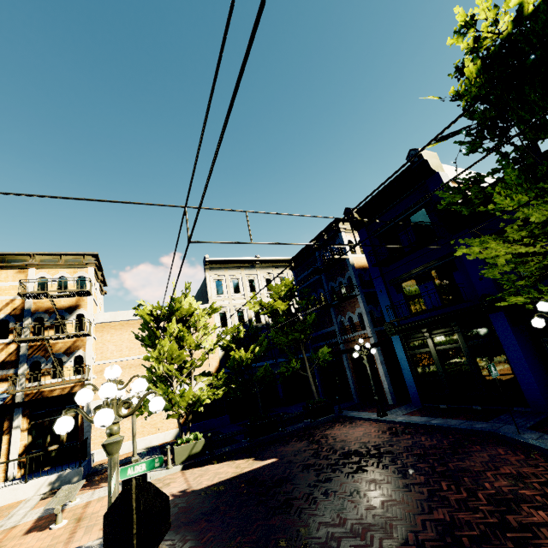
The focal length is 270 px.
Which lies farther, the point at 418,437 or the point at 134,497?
the point at 418,437

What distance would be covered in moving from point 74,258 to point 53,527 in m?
14.5

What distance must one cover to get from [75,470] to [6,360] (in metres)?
7.23

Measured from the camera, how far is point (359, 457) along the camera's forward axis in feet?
29.7

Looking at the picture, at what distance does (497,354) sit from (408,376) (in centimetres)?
429

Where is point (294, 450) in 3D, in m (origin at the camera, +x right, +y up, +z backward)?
(0.85, -7.17, -11.11)

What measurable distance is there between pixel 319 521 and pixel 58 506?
7.92 meters

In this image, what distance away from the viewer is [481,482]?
6203 mm

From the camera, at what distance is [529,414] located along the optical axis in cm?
938

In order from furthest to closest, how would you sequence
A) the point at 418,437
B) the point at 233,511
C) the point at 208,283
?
the point at 208,283, the point at 418,437, the point at 233,511

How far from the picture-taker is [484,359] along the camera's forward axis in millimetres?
11180

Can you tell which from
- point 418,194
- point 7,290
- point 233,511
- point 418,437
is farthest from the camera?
point 7,290

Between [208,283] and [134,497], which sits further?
[208,283]

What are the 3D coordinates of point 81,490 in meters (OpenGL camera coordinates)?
(-7.87, -8.85, -11.22)

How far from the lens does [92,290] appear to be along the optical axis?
17.5 metres

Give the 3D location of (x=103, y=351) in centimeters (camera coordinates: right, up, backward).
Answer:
(-1167, -529, -1872)

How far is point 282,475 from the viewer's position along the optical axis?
885cm

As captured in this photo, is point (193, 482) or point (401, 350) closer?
point (193, 482)

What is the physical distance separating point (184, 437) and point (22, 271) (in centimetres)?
1399

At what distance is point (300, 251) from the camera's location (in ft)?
75.7

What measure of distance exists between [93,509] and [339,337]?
1504 cm

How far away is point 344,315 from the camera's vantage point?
1892 centimetres

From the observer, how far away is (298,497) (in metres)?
7.19
